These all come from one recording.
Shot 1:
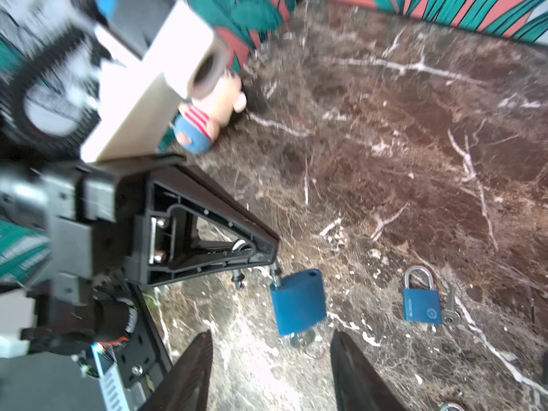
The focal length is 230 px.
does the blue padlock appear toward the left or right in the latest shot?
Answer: right
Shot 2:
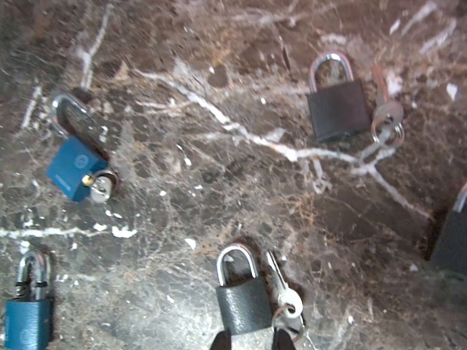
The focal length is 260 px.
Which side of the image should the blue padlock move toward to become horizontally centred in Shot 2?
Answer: right
